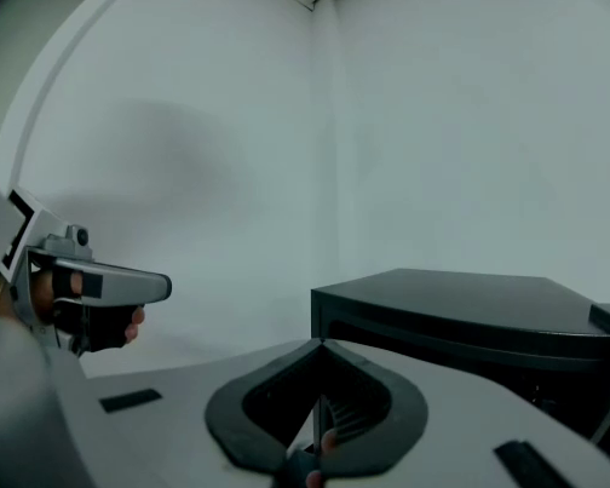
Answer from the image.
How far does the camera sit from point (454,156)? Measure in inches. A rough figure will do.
14in

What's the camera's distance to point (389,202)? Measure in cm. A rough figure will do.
52cm

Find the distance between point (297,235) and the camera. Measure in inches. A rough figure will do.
26in

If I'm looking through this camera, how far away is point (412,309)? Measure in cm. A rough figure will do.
16cm

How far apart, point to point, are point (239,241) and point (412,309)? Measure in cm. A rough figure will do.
49cm

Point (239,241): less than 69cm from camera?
Yep

